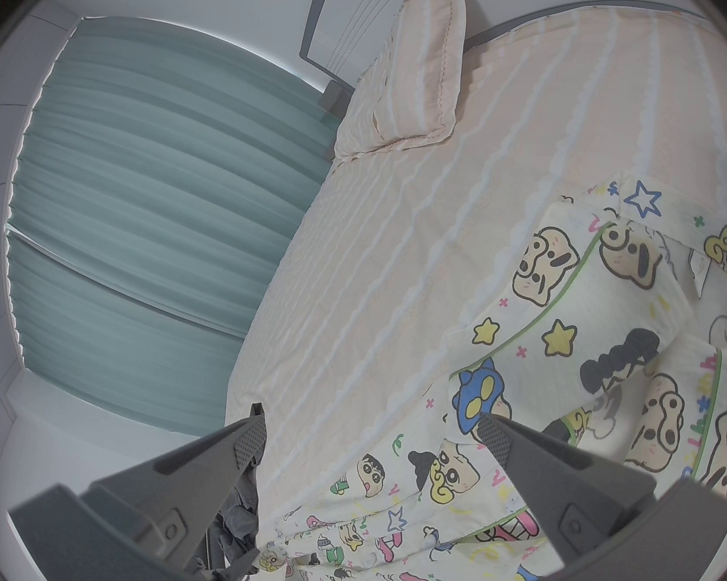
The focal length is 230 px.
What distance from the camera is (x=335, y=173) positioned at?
0.87 m

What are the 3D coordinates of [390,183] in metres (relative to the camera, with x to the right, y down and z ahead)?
(0.051, -0.209, 0.418)

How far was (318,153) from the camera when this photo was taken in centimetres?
131.9

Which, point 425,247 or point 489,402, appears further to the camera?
point 425,247

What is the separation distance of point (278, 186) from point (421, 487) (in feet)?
5.03

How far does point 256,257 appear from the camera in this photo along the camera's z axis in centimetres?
142.4

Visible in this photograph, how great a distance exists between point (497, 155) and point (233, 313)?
173.1 cm

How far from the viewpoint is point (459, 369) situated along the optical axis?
148 mm

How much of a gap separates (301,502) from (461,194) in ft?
1.62

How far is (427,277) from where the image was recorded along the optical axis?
0.805 ft

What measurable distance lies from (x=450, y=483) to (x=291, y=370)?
0.42 m

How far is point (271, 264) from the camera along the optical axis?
1.48 m

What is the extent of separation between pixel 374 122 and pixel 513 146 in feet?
1.24

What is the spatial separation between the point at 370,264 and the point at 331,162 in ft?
4.30

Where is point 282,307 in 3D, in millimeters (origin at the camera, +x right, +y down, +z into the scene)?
(-283, 58, 758)

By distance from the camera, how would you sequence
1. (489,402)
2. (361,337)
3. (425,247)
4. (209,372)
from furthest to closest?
(209,372) > (361,337) > (425,247) > (489,402)

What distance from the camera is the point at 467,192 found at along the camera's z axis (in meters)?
0.24

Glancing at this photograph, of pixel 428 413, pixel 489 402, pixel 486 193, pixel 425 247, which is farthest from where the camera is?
pixel 425 247

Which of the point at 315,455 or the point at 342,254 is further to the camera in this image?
the point at 342,254

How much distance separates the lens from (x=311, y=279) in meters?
0.59

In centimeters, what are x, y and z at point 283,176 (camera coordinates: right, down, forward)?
(-49.9, -71.9, 129.1)

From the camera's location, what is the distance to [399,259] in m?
0.30

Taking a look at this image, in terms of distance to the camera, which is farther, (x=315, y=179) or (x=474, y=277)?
(x=315, y=179)
